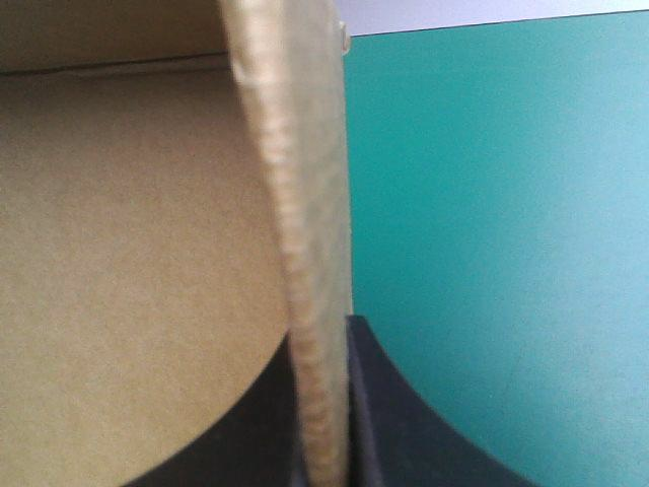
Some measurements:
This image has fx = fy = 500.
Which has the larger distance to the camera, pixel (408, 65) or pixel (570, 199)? Farther: pixel (408, 65)
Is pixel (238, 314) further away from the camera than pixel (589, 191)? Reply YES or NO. NO
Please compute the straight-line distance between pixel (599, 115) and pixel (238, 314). The distance is about 31.9 cm.
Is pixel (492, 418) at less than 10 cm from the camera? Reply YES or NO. NO
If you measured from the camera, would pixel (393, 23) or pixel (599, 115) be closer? Pixel (599, 115) is the nearer one.
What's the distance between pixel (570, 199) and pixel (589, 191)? 1.3 cm
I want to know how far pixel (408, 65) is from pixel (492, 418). Roughly 33.4 cm in a straight line.
